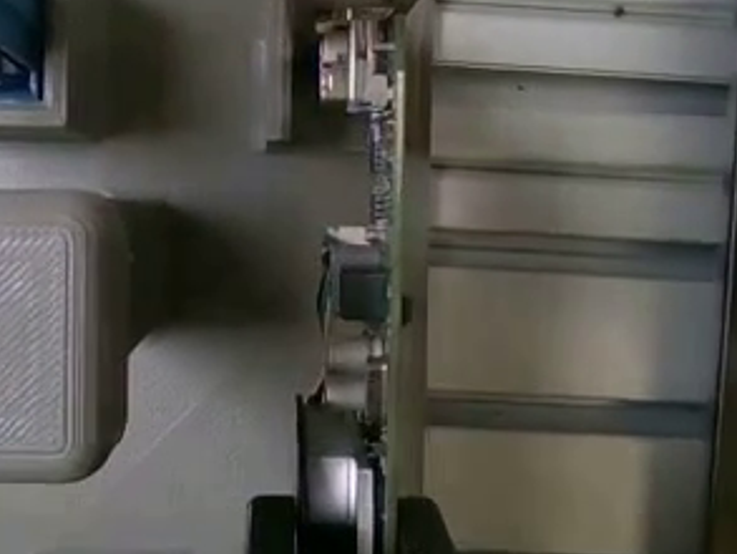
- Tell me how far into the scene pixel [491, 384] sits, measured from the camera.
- About 10 in
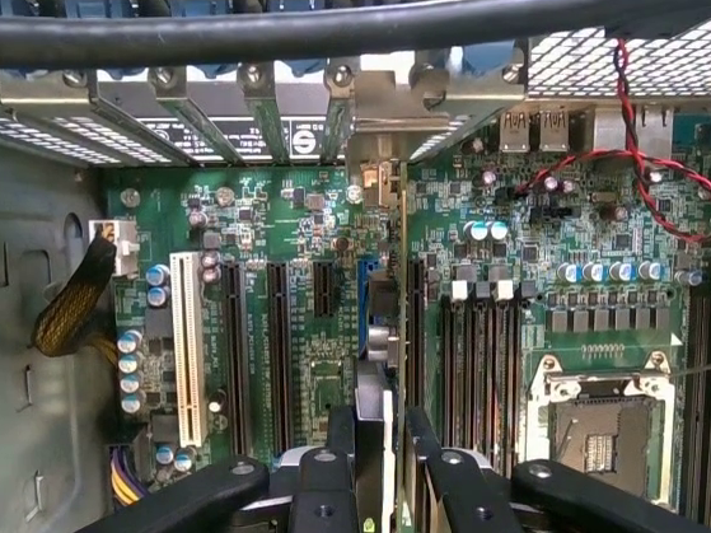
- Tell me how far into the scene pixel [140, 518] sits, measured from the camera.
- About 3 in
